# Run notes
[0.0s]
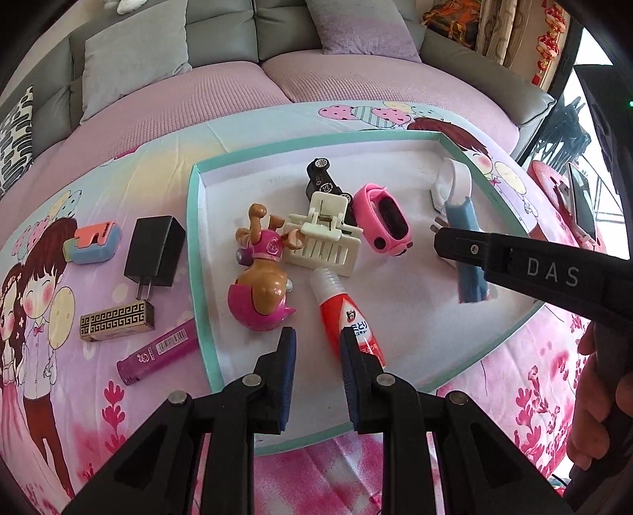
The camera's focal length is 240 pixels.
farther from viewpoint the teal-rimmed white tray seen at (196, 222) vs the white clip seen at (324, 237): The teal-rimmed white tray
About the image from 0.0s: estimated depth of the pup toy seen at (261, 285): 12.5 cm
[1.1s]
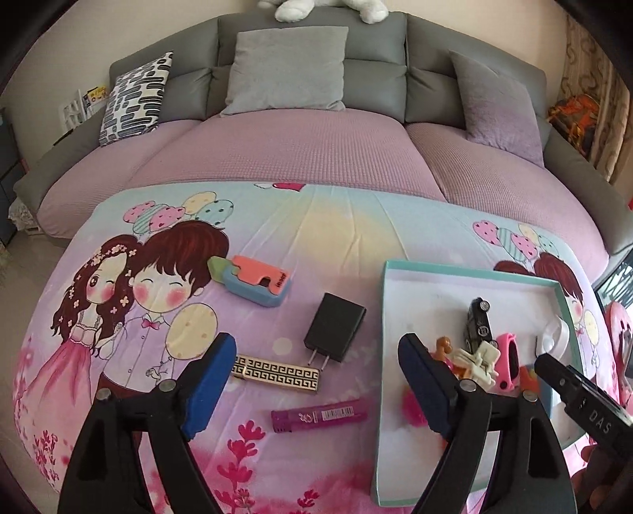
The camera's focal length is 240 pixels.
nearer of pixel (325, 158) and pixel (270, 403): Pixel (270, 403)
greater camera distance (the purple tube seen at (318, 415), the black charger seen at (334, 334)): The black charger
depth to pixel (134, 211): 33.8 cm
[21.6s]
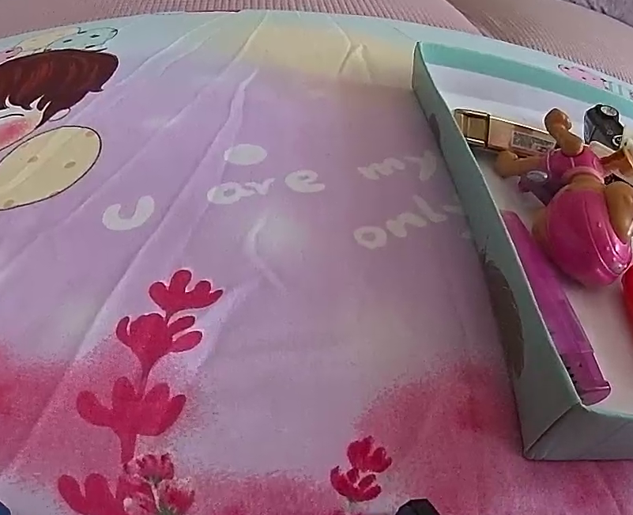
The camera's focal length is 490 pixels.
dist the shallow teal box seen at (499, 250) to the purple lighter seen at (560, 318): 3.1 cm
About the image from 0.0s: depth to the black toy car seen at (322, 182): 17.8 cm
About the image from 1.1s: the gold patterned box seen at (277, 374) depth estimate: 19.5 cm
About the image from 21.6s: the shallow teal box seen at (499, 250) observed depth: 15.4 cm
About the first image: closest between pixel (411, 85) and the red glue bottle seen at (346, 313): The red glue bottle seen at (346, 313)
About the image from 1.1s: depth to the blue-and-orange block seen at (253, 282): 24.1 cm
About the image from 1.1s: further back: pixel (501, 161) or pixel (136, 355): Pixel (501, 161)
